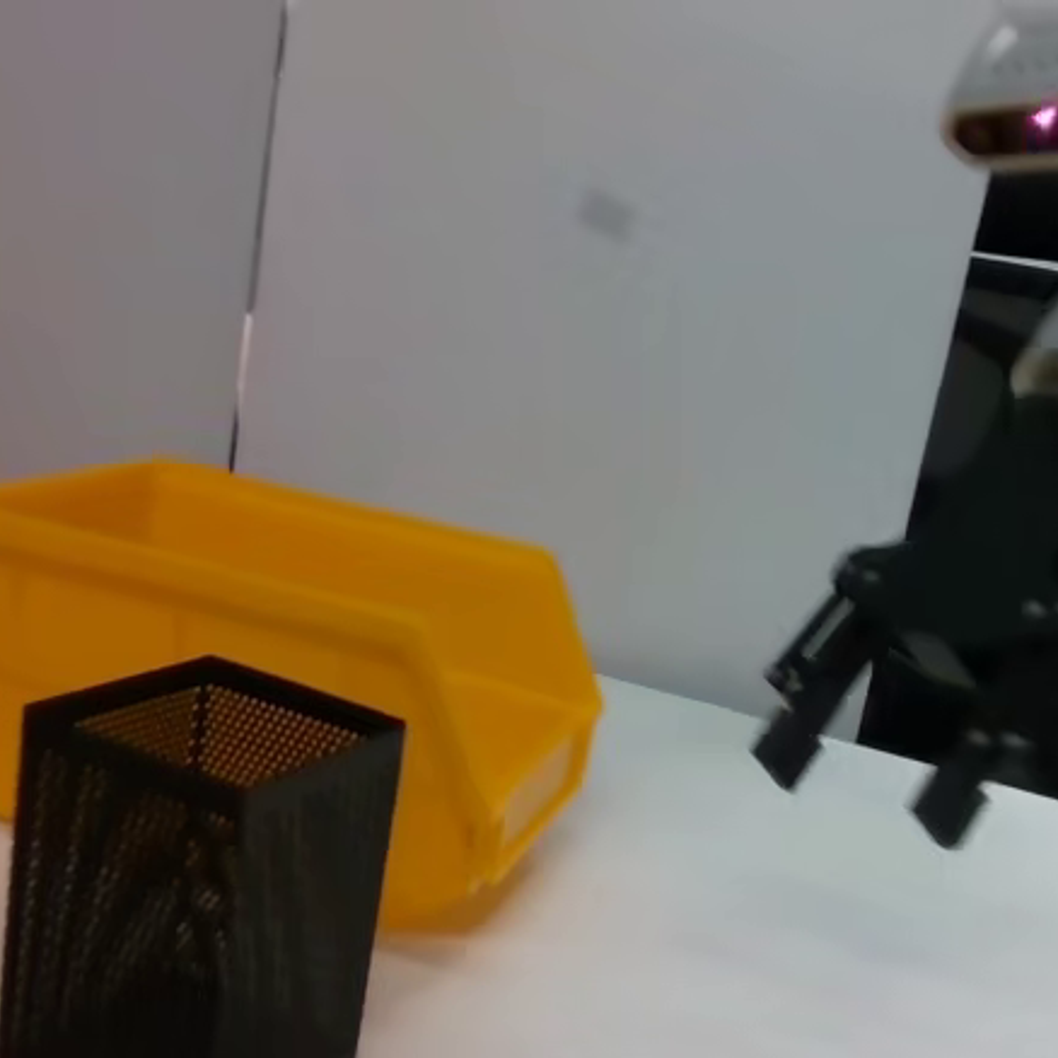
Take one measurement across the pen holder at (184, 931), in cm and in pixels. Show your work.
Actual size ~ 9.7 cm
Edge pixels: (7, 892), (375, 925)
Apparent size = sqrt((375 - 7)**2 + (925 - 892)**2) = 369 px
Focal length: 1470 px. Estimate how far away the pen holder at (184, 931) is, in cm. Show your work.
Depth = focal length * actual size / apparent size = 1470 * 9.7 / 369 = 38.6 cm
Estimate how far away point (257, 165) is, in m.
0.855
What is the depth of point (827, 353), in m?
0.832
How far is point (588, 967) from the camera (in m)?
0.525
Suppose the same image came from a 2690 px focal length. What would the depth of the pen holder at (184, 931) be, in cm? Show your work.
Depth = focal length * actual size / apparent size = 2690 * 9.7 / 369 = 70.7 cm
